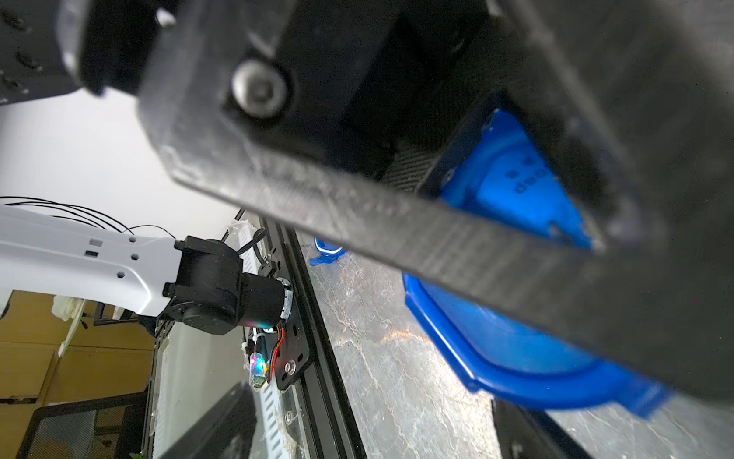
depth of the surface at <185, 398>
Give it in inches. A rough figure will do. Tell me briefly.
Looking through the camera, the surface at <185, 398> is about 22 in away.
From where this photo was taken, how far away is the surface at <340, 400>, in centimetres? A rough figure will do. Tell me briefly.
From where the picture was taken, the surface at <340, 400> is about 30 cm away.
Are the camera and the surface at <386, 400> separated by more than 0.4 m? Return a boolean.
false
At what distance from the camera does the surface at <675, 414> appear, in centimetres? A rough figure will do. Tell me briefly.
Measured from the camera, the surface at <675, 414> is 15 cm away.
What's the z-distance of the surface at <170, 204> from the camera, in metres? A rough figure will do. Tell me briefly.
The surface at <170, 204> has a depth from the camera of 0.60 m.
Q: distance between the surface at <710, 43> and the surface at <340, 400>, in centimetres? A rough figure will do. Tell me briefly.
The surface at <710, 43> and the surface at <340, 400> sit about 39 cm from each other.
